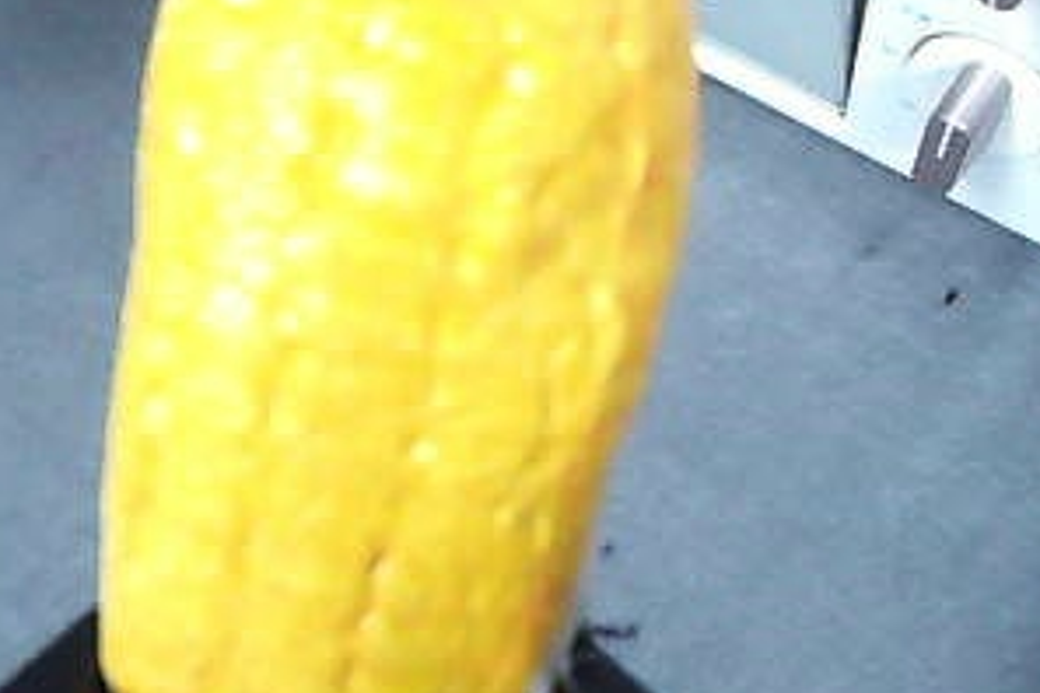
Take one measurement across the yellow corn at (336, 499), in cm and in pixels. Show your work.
Physical size ~ 3.3 cm
Edges: (105, 476), (590, 525)
Size in the image = sqrt((590 - 105)**2 + (525 - 476)**2) = 487 px
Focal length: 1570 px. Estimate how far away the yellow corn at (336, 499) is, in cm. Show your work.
Depth = focal length * physical size / size in the image = 1570 * 3.3 / 487 = 10.6 cm
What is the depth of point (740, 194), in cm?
44.4
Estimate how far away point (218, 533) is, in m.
0.103
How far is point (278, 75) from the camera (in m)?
0.095
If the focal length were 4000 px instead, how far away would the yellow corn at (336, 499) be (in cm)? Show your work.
Depth = focal length * physical size / size in the image = 4000 * 3.3 / 487 = 27.1 cm
